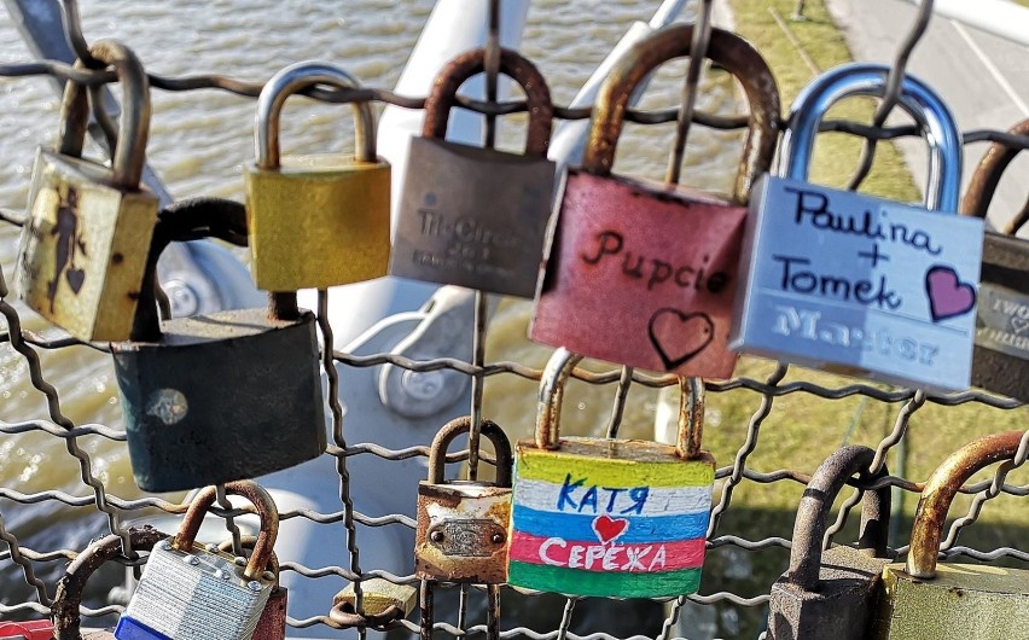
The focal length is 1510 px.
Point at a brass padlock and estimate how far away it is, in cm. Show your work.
Position in the image: (89, 216)
Opposite edges: (73, 335), (114, 42)
Size in the image = sqrt((114 - 73)**2 + (335 - 42)**2) = 296 px
Physical size ~ 6.7 cm
Depth = focal length * physical size / size in the image = 1510 * 6.7 / 296 = 34.2 cm
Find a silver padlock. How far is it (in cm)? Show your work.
Position in the image: (862, 256)
Opposite edges: (846, 65), (872, 377)
Size in the image = sqrt((872 - 846)**2 + (377 - 65)**2) = 313 px
Physical size ~ 6.9 cm
Depth = focal length * physical size / size in the image = 1510 * 6.9 / 313 = 33.3 cm
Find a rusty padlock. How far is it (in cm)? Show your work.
Position in the image: (652, 232)
Opposite edges: (616, 360), (713, 29)
Size in the image = sqrt((713 - 616)**2 + (360 - 29)**2) = 345 px
Physical size ~ 7.8 cm
Depth = focal length * physical size / size in the image = 1510 * 7.8 / 345 = 34.1 cm
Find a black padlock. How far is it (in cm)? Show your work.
Position in the image: (217, 377)
Opposite edges: (203, 201), (227, 481)
Size in the image = sqrt((227 - 203)**2 + (481 - 201)**2) = 281 px
Physical size ~ 7.0 cm
Depth = focal length * physical size / size in the image = 1510 * 7.0 / 281 = 37.6 cm
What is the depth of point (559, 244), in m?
0.342
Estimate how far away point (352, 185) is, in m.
0.348
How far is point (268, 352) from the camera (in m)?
0.375
